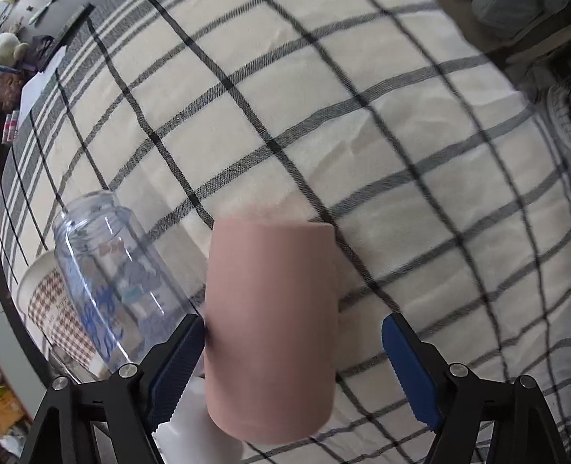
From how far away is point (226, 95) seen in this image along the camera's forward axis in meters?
0.152

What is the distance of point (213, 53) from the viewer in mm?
148

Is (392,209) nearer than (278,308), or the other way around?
(278,308)

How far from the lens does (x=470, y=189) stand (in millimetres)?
137

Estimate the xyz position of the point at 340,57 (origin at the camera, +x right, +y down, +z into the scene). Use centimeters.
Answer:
(3.3, -11.0, 13.8)

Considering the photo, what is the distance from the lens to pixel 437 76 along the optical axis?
0.425 ft

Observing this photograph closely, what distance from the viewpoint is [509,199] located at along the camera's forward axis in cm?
13.2

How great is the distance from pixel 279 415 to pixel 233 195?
0.125 m

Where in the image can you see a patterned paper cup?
(48,299)

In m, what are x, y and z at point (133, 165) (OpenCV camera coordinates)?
(-0.110, -0.049, 0.167)

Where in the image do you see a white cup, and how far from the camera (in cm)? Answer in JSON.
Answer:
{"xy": [199, 447], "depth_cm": 12.8}

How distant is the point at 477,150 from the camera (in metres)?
0.132

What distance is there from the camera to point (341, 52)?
137mm

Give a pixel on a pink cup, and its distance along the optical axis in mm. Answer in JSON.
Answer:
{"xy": [271, 325], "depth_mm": 104}

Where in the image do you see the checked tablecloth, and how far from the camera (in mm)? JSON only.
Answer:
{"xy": [340, 125], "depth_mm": 145}

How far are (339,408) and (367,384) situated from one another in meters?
0.032

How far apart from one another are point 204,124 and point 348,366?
0.619 ft

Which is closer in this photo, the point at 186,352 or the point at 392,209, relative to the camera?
the point at 186,352

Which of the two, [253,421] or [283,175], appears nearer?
[253,421]

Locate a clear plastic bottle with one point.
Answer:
[115,273]

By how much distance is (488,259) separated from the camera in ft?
0.460

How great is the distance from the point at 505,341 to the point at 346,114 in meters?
0.207
